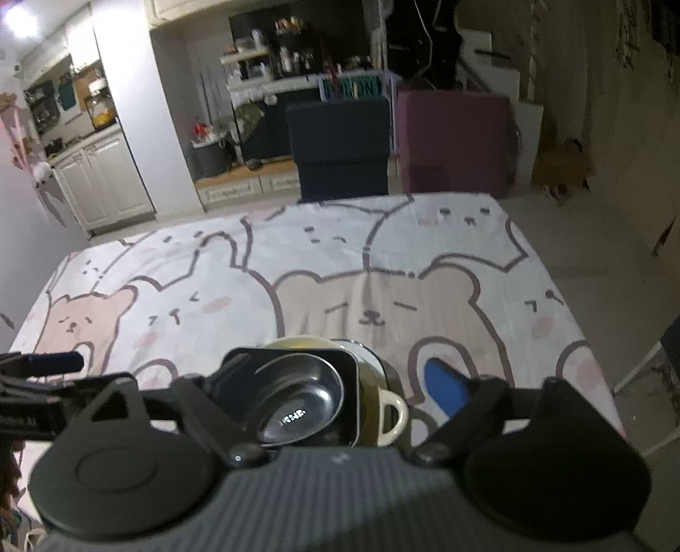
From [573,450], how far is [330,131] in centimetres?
121.9

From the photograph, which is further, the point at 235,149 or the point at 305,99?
the point at 235,149

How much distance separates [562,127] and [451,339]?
2.955 meters

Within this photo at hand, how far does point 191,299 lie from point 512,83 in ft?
7.456

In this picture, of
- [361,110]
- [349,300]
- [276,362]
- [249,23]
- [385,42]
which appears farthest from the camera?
[249,23]

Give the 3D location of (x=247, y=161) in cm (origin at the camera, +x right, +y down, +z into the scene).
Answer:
(-67.8, -92.8, 209.7)

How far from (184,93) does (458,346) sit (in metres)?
2.460

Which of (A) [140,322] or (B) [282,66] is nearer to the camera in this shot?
(A) [140,322]

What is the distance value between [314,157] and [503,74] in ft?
5.025

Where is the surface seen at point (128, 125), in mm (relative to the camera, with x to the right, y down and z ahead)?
(-1527, -1173, 1668)

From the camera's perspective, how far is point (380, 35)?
1.473 m

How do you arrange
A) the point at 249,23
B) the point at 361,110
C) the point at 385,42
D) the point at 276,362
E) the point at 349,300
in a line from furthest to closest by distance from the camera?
the point at 249,23
the point at 385,42
the point at 361,110
the point at 349,300
the point at 276,362

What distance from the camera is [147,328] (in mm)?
466

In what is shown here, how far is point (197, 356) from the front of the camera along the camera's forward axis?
1.386 feet

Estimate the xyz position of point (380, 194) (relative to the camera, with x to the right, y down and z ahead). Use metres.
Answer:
(0.167, -0.397, 1.288)

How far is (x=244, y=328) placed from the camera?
1.481 ft

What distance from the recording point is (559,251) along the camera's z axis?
1585mm

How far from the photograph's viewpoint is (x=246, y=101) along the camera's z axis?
1.783 meters

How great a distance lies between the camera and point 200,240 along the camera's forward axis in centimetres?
62.8

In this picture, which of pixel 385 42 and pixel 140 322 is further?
pixel 385 42

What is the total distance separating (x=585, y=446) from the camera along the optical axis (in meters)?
0.046

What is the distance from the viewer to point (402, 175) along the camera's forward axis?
76.30 inches

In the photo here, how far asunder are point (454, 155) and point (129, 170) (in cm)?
238.1
